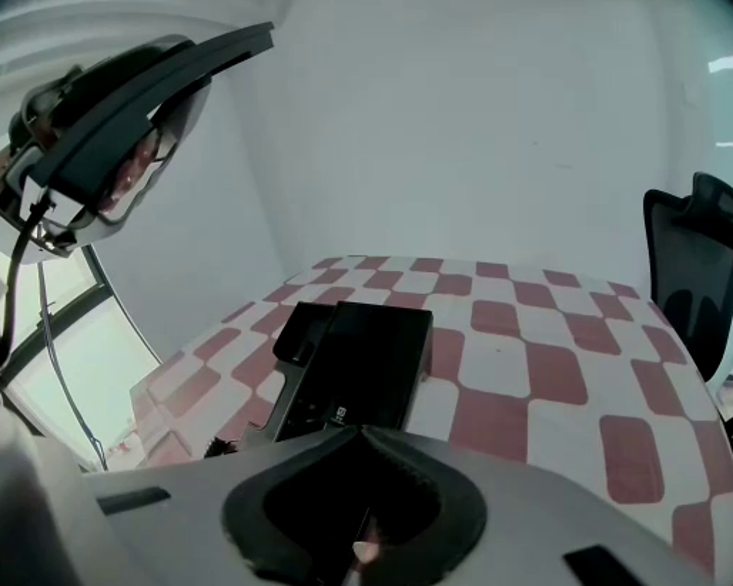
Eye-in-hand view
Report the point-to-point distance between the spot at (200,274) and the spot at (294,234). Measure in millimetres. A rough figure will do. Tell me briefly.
Approximately 631 millimetres.

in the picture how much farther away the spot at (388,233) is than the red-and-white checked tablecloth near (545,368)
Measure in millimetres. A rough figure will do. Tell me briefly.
The spot at (388,233) is 910 millimetres farther back.

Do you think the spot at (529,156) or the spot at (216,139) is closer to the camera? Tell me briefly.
The spot at (529,156) is nearer the lens.

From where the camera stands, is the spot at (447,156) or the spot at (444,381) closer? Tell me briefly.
the spot at (444,381)

